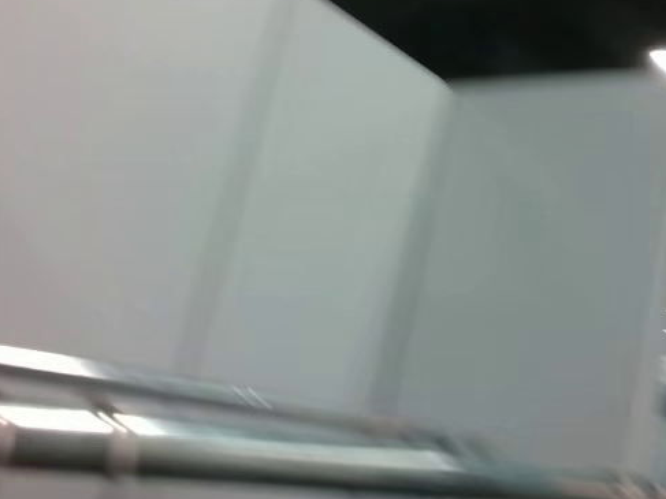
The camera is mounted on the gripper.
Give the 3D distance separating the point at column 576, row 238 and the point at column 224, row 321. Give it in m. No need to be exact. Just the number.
0.5

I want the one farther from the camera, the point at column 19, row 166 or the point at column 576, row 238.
point at column 576, row 238

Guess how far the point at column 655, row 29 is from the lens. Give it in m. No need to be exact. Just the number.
3.4

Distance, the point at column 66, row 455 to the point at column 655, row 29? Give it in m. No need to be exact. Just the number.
3.5

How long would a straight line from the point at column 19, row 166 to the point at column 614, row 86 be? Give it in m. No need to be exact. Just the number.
0.9

